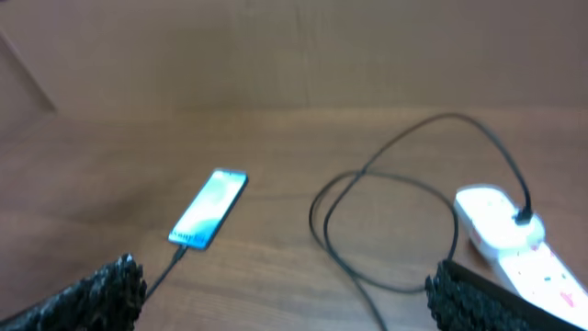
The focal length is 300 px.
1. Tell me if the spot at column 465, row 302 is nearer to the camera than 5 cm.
Nope
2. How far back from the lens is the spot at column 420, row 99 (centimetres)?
63 cm
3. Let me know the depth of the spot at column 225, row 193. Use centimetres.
52 cm
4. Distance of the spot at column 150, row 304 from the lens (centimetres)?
40 cm
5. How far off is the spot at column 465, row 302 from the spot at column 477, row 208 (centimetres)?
38 cm
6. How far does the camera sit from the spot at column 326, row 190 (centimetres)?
50 cm
